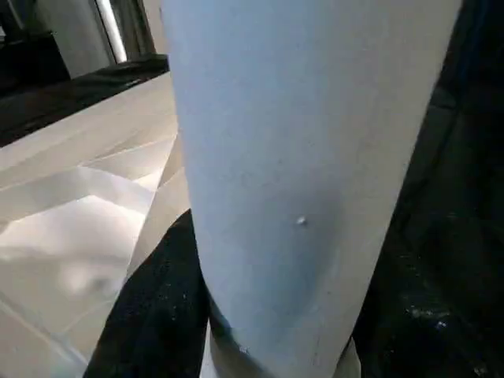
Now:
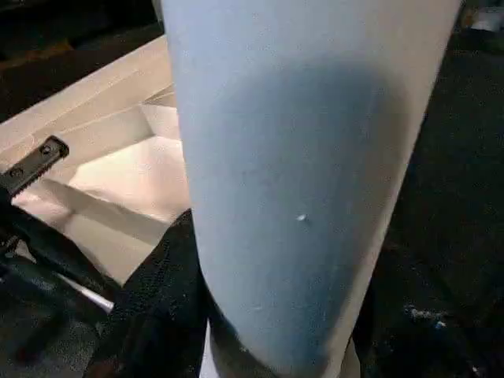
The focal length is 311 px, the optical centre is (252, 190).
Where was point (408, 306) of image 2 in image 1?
on the gripper
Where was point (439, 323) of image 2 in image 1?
on the gripper
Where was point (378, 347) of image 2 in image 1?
on the gripper
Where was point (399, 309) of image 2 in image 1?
on the gripper
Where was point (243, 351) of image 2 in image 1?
on the gripper
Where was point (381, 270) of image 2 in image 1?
on the gripper
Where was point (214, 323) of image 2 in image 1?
on the gripper
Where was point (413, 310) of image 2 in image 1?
on the gripper
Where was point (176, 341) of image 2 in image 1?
on the gripper
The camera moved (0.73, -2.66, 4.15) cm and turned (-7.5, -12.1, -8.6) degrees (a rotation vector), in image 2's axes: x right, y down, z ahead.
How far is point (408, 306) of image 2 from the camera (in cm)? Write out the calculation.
In image 1: it moves with the camera, so can't triangulate
Depth by eye ~ 6.1 cm
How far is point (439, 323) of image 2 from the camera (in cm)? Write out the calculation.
In image 1: it moves with the camera, so can't triangulate
Depth by eye ~ 5.8 cm
